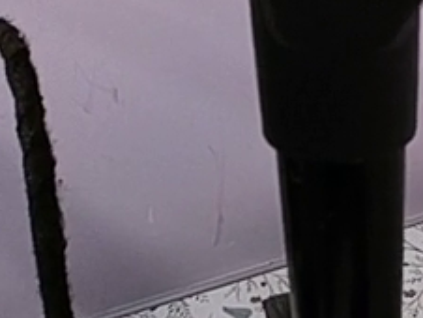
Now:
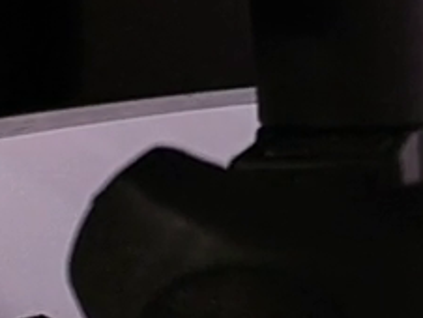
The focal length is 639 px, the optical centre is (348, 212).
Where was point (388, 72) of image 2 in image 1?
moved
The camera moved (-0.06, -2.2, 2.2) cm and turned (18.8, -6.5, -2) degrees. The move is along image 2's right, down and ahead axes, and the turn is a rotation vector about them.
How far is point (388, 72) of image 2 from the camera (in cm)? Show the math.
Same point in image 1: it moved, so can't triangulate
Depth by eye ≈ 5.8 cm
